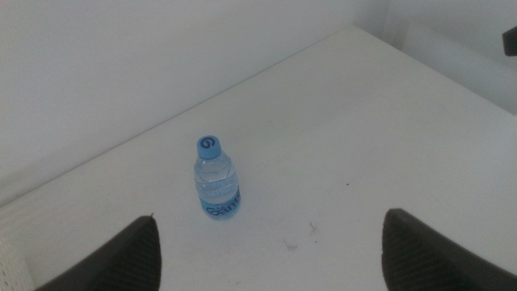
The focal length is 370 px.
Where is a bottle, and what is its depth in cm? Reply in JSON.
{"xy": [214, 170], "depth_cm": 51.3}
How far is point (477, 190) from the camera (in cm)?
60.7
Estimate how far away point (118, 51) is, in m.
0.596
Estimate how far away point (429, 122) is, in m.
0.706
